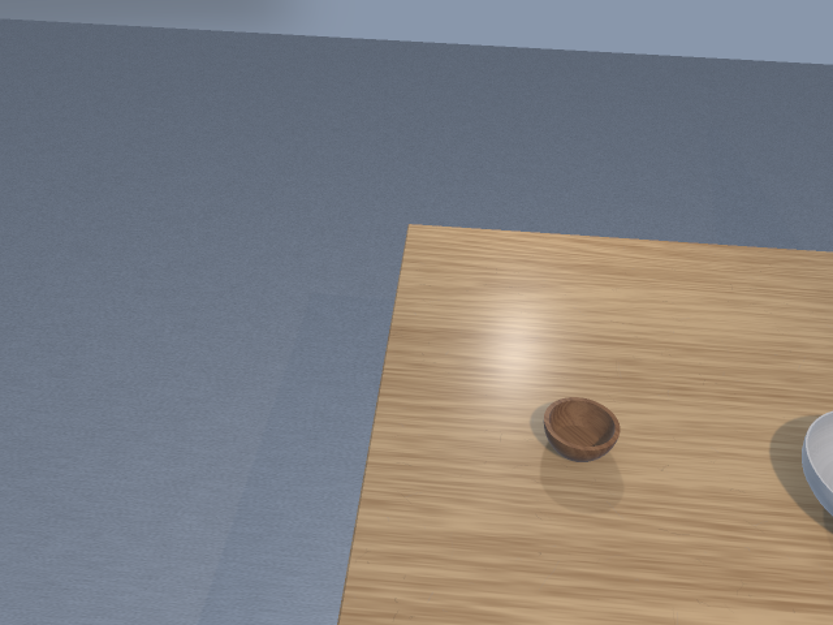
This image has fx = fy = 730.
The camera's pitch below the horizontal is 36 degrees.
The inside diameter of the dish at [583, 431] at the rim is 6.5 centimetres.
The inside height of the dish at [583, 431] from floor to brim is 2.6 centimetres.
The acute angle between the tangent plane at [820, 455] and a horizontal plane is 38 degrees.
